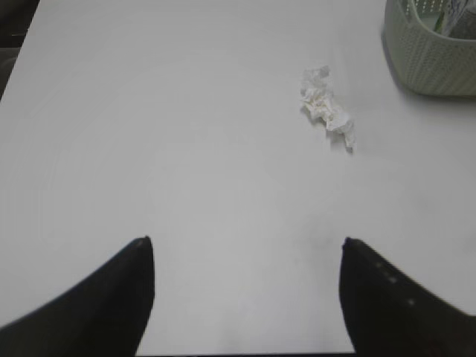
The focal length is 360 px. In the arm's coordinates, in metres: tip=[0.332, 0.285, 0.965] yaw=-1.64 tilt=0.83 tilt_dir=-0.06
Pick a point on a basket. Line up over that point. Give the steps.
Basket: pixel (433, 63)
Where the gripper would land: (242, 321)
Error right in the picture: about 0.181 m
Error up in the picture: about 0.228 m
Picture right, in the arm's axes = (cos(yaw), sin(yaw)) = (cos(-1.64), sin(-1.64)) = (-0.069, -0.998)
Picture up, in the arm's axes = (-sin(yaw), cos(yaw)) = (0.998, -0.069)
Move = error right * picture right + error up * picture up = 0.181 * (-0.069, -0.998) + 0.228 * (0.998, -0.069) = (0.215, -0.196) m
Goal = tip + move = (0.332, 0.285) + (0.215, -0.196) = (0.547, 0.089) m
Length of the move = sqrt(0.215^2 + (-0.196)^2) = 0.291 m
Already lined up (within 0.02 m)? 0.291 >= 0.02, so no
